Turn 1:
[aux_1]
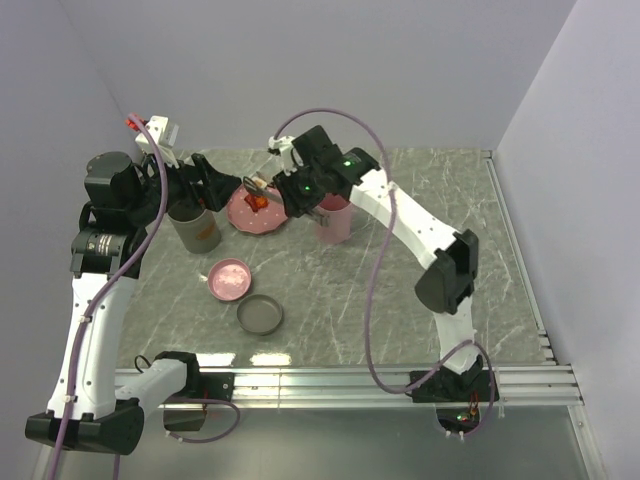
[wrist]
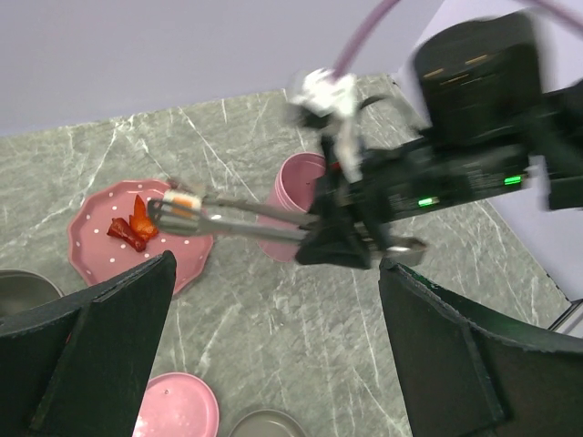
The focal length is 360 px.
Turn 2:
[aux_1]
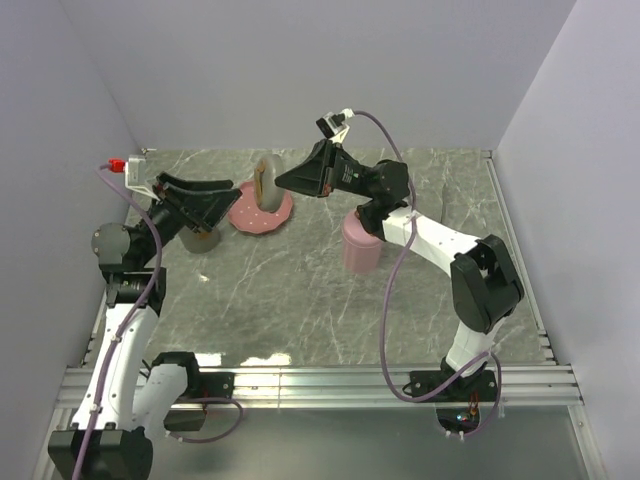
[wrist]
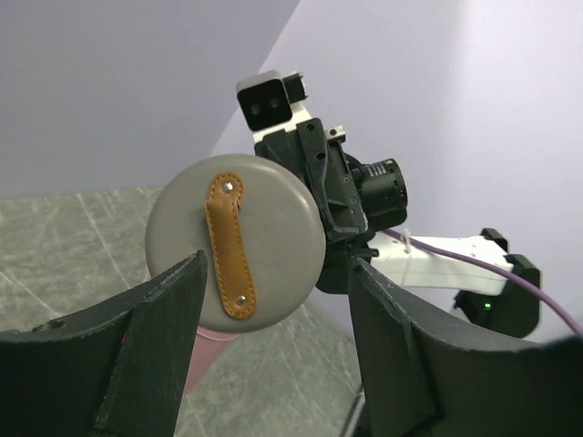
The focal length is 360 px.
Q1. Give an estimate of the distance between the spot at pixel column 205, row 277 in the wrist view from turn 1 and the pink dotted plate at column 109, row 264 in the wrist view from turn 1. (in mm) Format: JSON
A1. {"value_mm": 133}

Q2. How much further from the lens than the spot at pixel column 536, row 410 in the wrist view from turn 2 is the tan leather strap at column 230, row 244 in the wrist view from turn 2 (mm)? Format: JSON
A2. {"value_mm": 154}

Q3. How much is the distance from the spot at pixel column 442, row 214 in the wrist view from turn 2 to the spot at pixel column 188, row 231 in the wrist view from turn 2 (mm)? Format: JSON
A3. {"value_mm": 740}

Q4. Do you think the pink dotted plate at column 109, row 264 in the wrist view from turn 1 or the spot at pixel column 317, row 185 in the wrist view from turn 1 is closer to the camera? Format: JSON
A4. {"value": "spot at pixel column 317, row 185 in the wrist view from turn 1"}

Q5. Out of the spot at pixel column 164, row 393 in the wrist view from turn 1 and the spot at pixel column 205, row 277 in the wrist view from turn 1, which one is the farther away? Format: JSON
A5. {"value": "spot at pixel column 205, row 277 in the wrist view from turn 1"}

